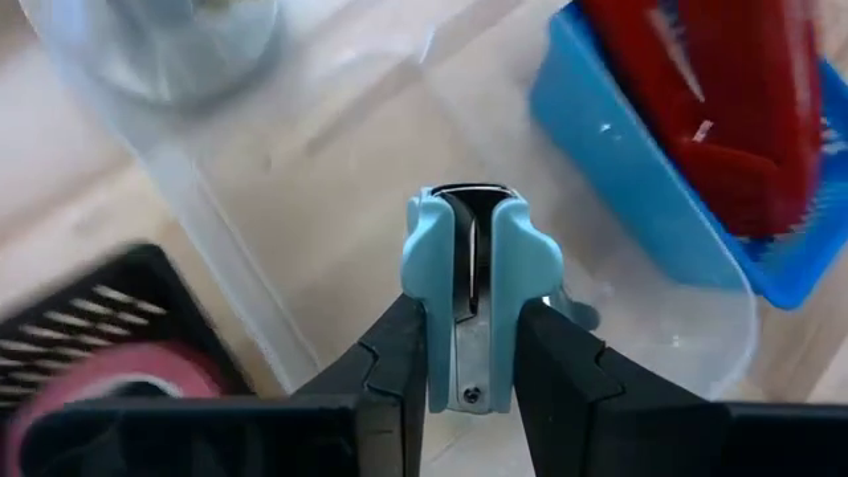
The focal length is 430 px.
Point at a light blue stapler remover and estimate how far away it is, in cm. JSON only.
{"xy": [481, 260], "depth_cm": 9.3}
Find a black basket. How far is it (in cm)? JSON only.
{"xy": [127, 304], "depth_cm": 13.5}
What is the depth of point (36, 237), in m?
0.17
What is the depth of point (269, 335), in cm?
17.7
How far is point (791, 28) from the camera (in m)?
0.15
